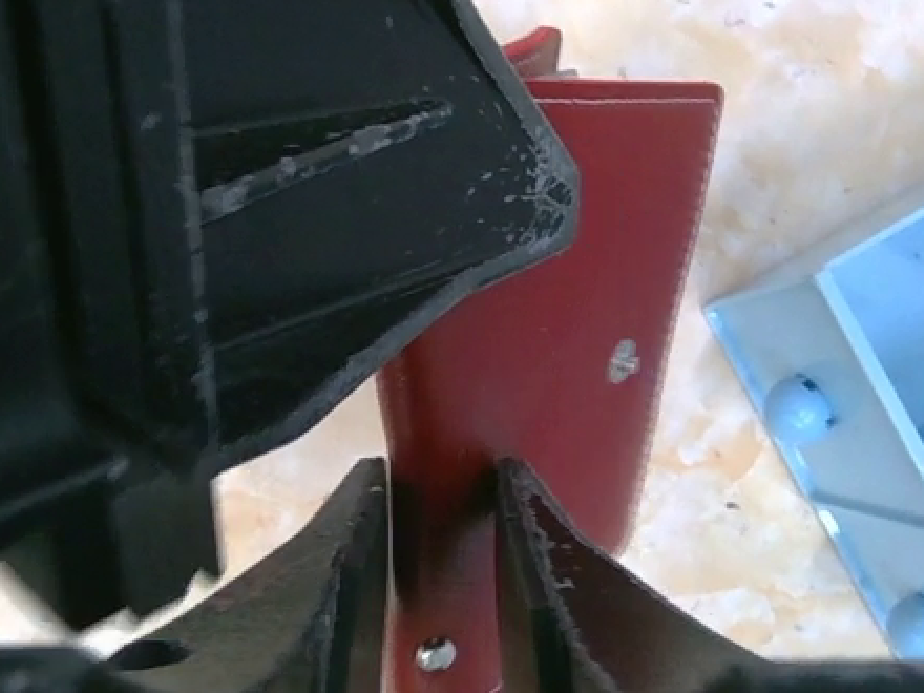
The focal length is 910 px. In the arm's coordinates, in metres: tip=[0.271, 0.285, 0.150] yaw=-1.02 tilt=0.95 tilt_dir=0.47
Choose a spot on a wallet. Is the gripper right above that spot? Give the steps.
Wallet: pixel (526, 376)
Spot straight below the gripper: (444, 475)
Offset right in the picture ≈ 0.012 m
Offset up in the picture ≈ 0.015 m
Picture right, in the arm's axes = (cos(yaw), sin(yaw)) = (cos(-1.02), sin(-1.02)) = (0.523, -0.852)
Picture up, in the arm's axes = (-sin(yaw), cos(yaw)) = (0.852, 0.523)
Move = offset right × picture right + offset up × picture up = 0.012 × (0.523, -0.852) + 0.015 × (0.852, 0.523) = (0.019, -0.002) m
New position = tip + move = (0.271, 0.285) + (0.019, -0.002) = (0.290, 0.283) m
Length of the move = √(0.019² + (-0.002)²) = 0.019 m
Lined up (within 0.02 m)? 0.019 < 0.02, so yes
